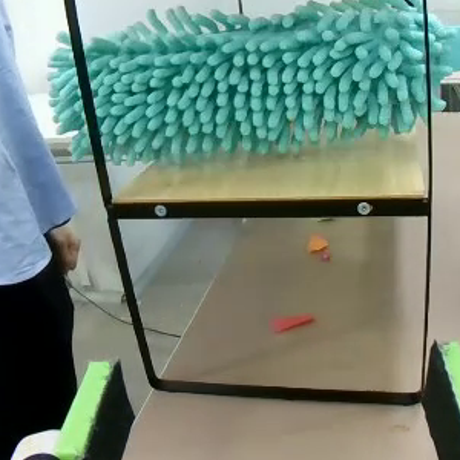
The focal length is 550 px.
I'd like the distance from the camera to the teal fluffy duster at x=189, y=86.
33.6cm
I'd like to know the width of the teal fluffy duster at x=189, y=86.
8.6cm
